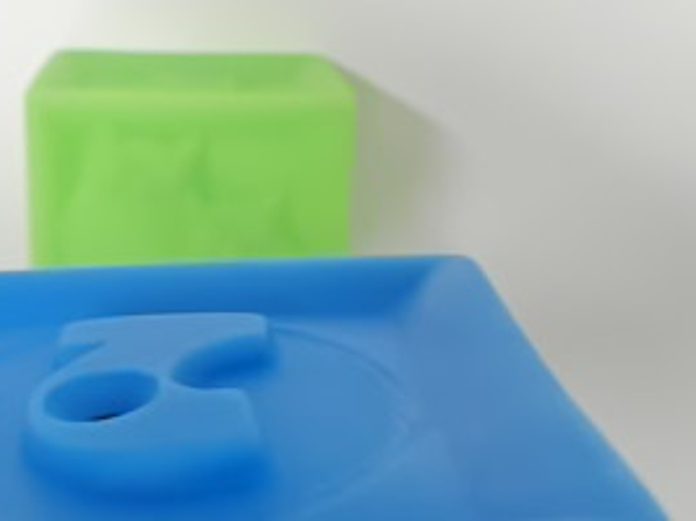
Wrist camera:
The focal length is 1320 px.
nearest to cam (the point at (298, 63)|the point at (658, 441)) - The point at (298, 63)
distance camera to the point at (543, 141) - 29 centimetres
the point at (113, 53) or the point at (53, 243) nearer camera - The point at (53, 243)
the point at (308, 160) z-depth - 23 centimetres
